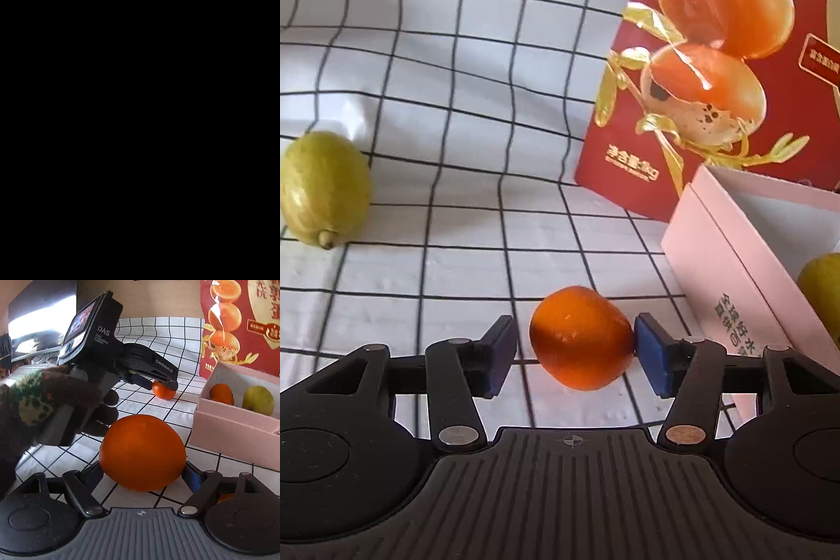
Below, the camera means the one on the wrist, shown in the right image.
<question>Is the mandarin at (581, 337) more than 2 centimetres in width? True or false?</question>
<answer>true</answer>
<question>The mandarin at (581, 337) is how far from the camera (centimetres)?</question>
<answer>12.9 centimetres</answer>
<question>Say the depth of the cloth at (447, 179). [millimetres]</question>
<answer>249 millimetres</answer>
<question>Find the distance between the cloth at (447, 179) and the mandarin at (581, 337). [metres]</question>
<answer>0.165 metres</answer>
